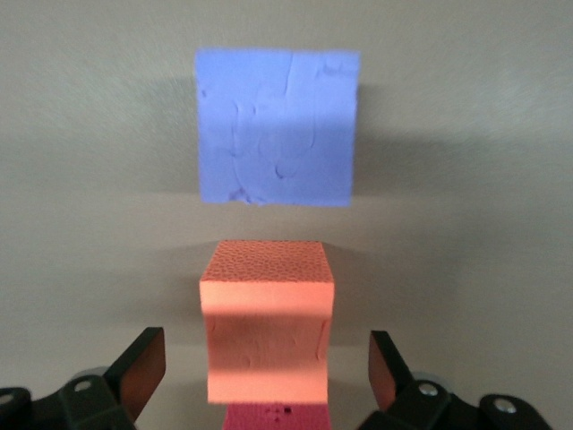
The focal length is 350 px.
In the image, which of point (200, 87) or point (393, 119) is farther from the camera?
point (393, 119)

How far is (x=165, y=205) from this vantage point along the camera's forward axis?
201 millimetres

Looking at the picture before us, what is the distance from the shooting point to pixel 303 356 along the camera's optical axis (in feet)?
0.518

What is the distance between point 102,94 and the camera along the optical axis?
0.608 feet

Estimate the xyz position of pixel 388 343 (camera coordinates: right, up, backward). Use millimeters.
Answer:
(39, -49, -137)

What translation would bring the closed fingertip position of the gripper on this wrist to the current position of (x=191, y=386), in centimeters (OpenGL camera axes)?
(-5.6, -5.1, -6.8)

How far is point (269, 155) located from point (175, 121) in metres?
0.080

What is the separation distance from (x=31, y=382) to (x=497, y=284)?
12.21 inches

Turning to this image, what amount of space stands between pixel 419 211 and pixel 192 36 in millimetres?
159

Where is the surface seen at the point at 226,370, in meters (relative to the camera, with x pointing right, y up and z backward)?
(-0.029, -0.069, -0.158)

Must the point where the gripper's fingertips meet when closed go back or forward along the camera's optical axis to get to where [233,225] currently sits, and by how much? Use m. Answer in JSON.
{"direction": "forward", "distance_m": 0.041}

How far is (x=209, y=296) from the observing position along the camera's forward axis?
149 mm

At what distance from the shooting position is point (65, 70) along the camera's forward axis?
182mm

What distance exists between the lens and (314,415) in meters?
0.201

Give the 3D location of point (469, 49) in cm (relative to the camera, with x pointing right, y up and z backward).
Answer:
(9.6, 9.0, -18.3)

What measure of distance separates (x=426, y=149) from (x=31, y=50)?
0.218 meters

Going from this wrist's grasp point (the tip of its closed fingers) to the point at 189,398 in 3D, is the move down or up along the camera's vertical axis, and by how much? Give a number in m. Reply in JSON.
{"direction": "down", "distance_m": 0.060}

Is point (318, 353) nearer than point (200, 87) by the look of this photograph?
No

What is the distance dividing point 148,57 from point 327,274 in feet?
0.476

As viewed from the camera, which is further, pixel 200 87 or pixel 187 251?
pixel 187 251

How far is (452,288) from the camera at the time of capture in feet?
0.713

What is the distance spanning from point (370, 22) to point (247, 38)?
6.4 cm

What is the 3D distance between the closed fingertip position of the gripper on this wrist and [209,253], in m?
0.072

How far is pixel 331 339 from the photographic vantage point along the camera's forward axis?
0.225 meters

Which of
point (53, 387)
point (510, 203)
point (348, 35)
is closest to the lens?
point (348, 35)

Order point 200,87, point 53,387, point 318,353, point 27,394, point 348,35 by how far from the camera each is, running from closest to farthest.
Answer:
point 27,394 → point 200,87 → point 318,353 → point 348,35 → point 53,387

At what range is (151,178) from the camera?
0.647 ft
